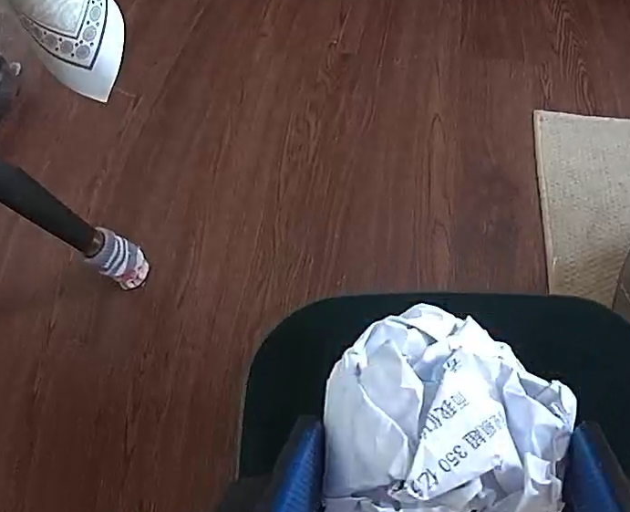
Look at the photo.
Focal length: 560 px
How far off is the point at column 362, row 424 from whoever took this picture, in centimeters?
About 10.7 centimeters.
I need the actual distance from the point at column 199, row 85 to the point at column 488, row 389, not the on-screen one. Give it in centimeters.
I'd say 83.3 centimeters.
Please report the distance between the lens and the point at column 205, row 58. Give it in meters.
I'd estimate 0.885 meters.
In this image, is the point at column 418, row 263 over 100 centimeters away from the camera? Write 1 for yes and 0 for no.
0
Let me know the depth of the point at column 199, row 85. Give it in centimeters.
Maybe 85.3 centimeters.
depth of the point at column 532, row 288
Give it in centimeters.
Depth: 59.0 centimeters.
